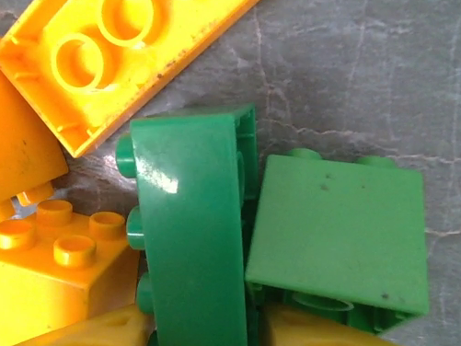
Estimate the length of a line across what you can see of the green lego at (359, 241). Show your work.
Real size: about 3.1 cm
Edge pixels: (256, 222), (426, 254)
Size in the image = sqrt((426 - 256)^2 + (254 - 222)^2) = 173 px
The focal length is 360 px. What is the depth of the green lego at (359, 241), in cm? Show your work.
Distance from the camera = focal length * real size / size in the image = 360 * 3.1 / 173 = 6.5 cm
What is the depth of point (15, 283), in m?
0.080
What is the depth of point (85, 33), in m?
0.083
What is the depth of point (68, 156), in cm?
10.4
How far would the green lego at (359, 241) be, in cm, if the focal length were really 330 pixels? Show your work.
Distance from the camera = focal length * real size / size in the image = 330 * 3.1 / 173 = 5.9 cm
